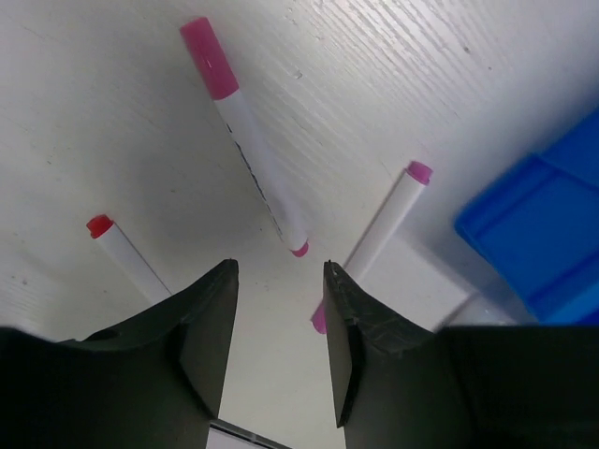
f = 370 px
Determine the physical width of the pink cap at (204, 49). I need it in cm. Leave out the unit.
1.3
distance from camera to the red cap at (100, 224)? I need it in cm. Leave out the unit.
19.3
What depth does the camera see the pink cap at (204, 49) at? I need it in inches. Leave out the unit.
6.0
